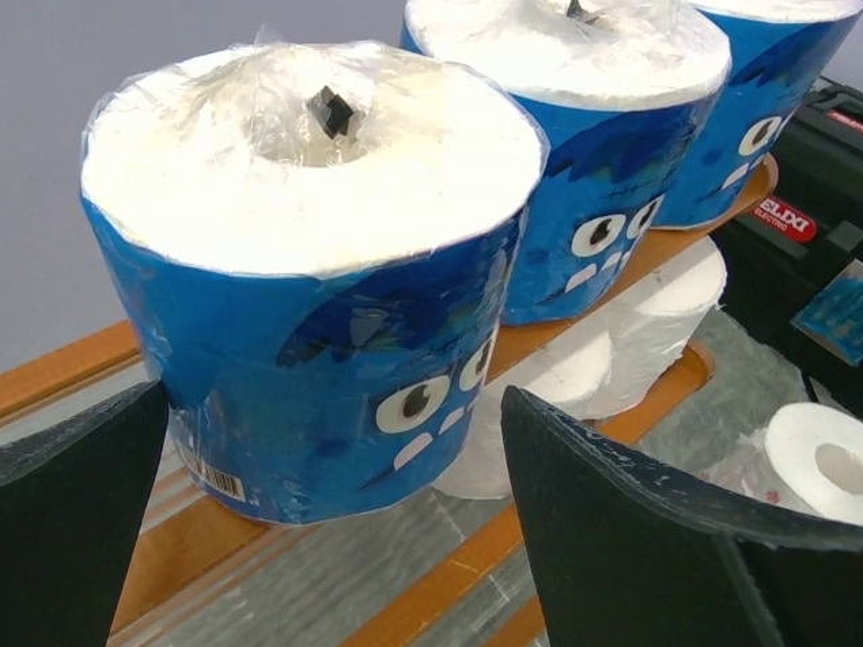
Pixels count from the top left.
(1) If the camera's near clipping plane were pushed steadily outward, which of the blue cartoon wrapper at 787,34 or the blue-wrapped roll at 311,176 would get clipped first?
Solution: the blue-wrapped roll
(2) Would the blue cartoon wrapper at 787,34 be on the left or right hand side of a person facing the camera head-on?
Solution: left
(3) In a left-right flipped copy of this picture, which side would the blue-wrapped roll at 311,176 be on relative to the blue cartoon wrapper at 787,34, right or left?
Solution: right
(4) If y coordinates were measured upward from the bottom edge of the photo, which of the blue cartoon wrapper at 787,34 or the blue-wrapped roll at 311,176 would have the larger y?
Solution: the blue cartoon wrapper
